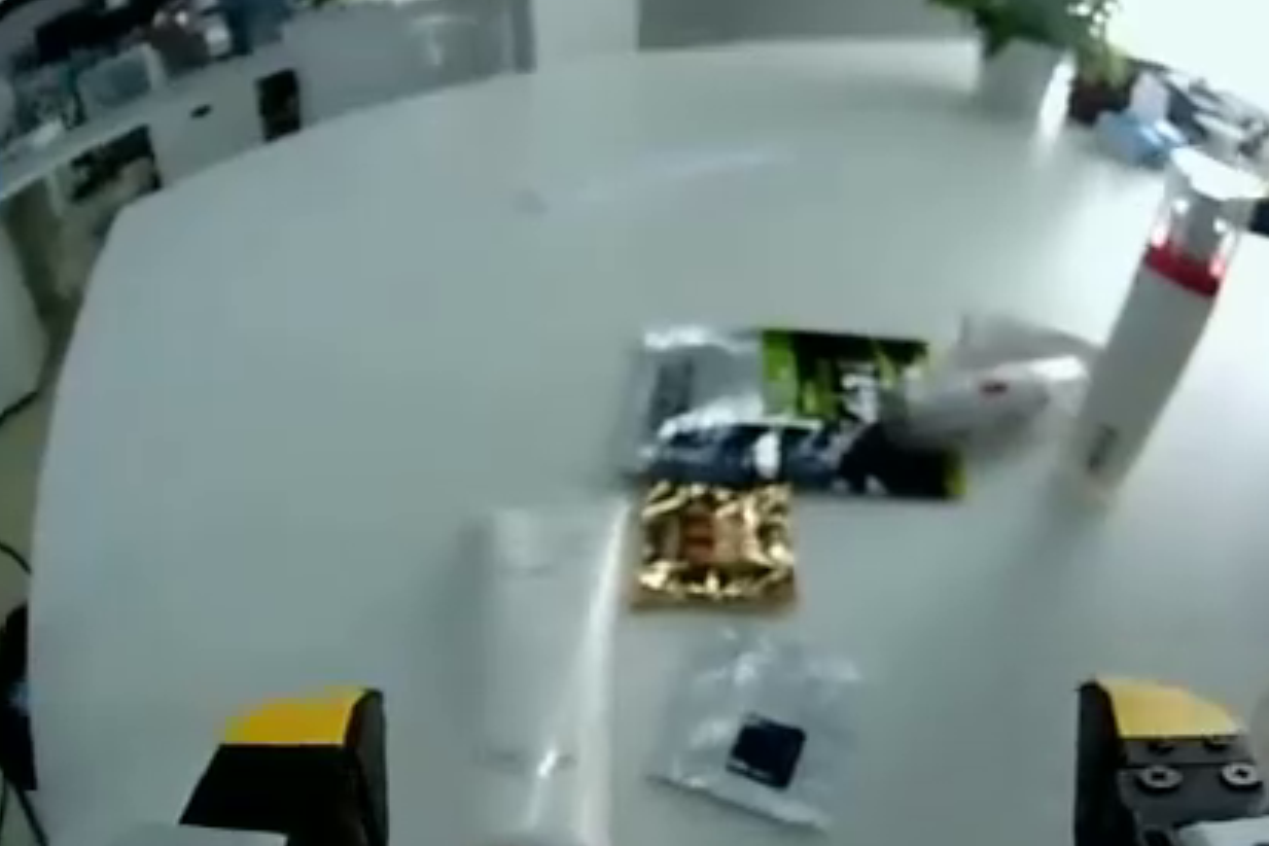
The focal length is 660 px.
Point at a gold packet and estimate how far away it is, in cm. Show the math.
Location: (717, 548)
Endpoints: (640, 544), (791, 544)
Size in the image = 791 - 640 = 151 px
Real size: about 6.0 cm
Distance = focal length * real size / size in the image = 660 * 6.0 / 151 = 26.2 cm
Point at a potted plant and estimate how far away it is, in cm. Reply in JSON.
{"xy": [1038, 10], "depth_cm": 79.6}
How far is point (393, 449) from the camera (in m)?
0.29
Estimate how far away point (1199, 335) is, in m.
0.21
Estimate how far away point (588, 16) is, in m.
2.41
